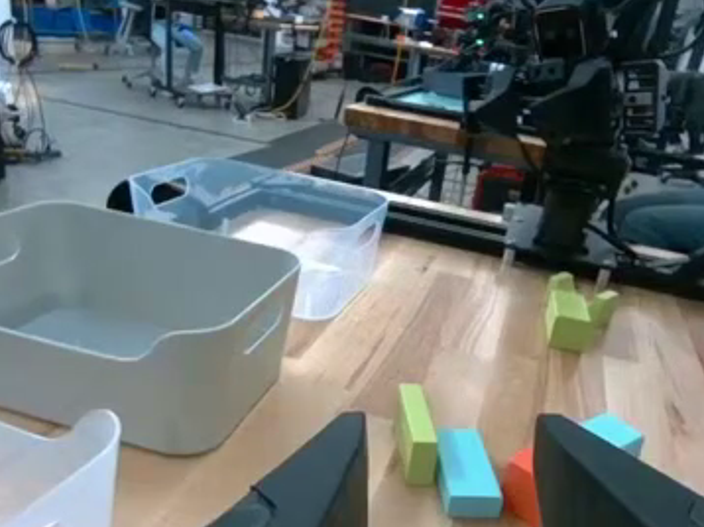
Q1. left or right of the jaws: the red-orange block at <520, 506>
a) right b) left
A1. a

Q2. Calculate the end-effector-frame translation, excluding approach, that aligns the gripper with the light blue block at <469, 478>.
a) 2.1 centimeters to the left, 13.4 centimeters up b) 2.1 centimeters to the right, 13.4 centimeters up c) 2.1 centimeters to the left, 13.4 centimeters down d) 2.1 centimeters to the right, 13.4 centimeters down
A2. d

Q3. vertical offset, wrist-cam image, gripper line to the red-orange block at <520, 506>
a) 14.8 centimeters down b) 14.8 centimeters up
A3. a

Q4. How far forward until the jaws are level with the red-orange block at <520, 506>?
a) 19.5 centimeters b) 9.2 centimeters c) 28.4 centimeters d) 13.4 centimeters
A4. a

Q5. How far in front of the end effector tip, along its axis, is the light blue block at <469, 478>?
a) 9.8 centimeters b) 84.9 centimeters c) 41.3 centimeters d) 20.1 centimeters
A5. d

